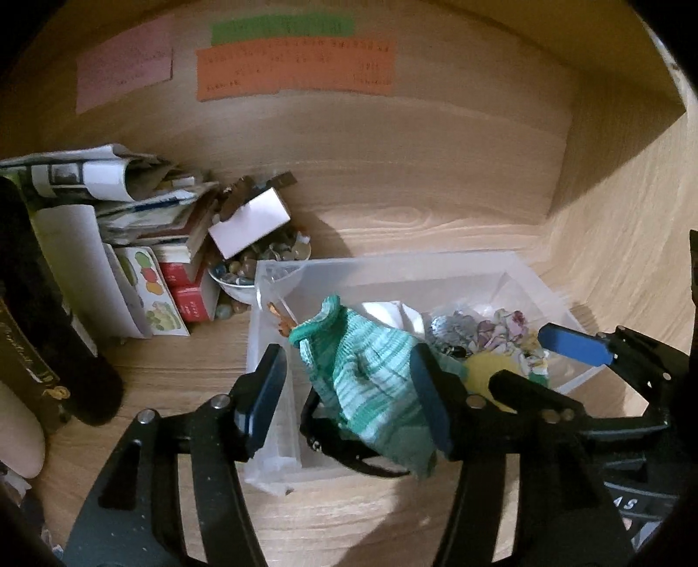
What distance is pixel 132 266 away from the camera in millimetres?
173

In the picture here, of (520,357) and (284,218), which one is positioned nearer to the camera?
(520,357)

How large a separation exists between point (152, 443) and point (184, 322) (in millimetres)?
225

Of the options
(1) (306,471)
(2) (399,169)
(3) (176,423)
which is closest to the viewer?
(3) (176,423)

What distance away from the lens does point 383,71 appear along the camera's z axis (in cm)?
21.4

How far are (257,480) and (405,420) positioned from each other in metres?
0.067

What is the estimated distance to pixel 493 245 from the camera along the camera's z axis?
1.264 ft

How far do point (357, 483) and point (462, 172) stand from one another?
1.153 feet

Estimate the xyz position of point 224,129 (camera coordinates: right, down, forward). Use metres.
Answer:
(-0.128, -0.157, 0.222)

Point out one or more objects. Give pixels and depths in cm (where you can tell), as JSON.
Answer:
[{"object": "green striped sock", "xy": [370, 384], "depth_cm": 11.5}, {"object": "yellow pompom", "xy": [482, 371], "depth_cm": 13.7}, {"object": "clear plastic bin", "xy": [440, 268]}, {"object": "white box", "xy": [248, 223], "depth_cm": 22.0}]

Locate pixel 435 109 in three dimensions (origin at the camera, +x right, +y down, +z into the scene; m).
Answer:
(0.100, -0.198, 0.249)

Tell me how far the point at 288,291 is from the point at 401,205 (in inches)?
7.27

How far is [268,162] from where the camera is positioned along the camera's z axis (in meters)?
0.257

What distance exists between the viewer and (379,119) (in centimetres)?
24.9

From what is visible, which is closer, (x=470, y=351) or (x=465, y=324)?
(x=470, y=351)

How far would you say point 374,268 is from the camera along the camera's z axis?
22.2 cm

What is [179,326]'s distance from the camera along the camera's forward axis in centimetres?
22.3

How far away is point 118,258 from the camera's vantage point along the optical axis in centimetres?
16.2
